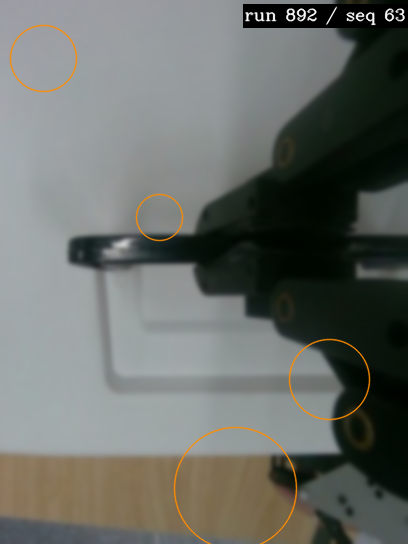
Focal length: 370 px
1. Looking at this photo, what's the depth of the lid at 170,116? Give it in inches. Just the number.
4.2
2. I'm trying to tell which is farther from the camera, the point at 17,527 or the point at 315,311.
point at 17,527
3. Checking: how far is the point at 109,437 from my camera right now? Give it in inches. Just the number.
5.8
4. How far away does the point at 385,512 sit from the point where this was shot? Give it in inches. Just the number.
8.3
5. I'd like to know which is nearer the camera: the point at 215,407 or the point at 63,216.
point at 63,216
